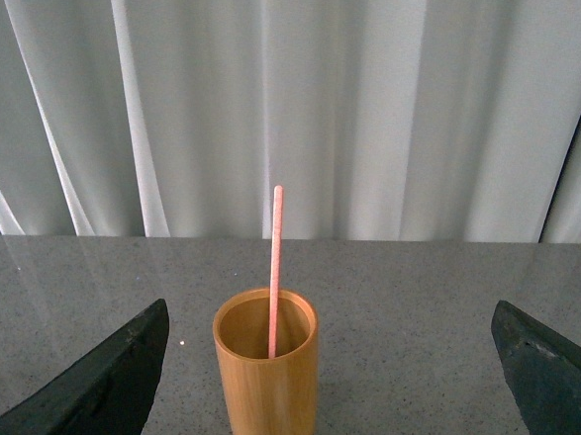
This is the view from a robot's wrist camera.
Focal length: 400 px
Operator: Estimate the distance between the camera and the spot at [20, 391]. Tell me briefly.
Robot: It's 41.3 cm away.
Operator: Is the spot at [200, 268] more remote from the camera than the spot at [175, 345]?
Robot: yes
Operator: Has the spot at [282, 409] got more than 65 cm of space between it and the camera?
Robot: no
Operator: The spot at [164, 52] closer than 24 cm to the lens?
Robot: no
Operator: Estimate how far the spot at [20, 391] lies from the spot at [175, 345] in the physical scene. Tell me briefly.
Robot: 16.4 cm or so.
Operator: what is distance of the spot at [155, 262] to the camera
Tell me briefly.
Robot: Somewhere near 62.0 cm.
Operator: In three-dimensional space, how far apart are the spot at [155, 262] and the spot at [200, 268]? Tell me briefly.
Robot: Around 7.6 cm.
